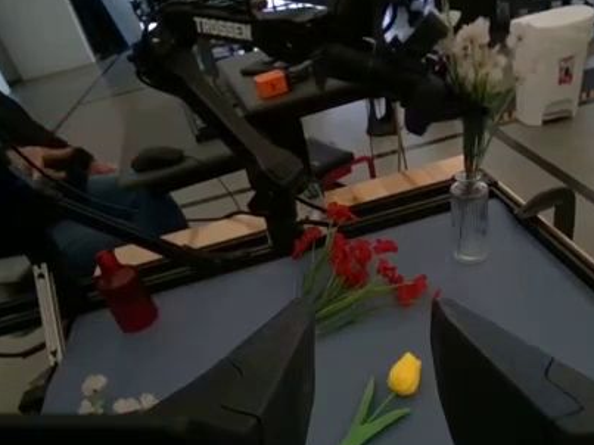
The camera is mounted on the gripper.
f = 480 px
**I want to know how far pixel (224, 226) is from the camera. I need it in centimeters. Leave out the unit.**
93.3

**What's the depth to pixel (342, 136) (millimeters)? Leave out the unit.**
3287

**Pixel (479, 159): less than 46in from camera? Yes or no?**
Yes.

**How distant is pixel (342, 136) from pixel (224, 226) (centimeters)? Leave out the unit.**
247.1

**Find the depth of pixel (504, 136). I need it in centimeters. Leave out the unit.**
301.5

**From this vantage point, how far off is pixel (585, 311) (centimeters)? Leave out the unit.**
56.3

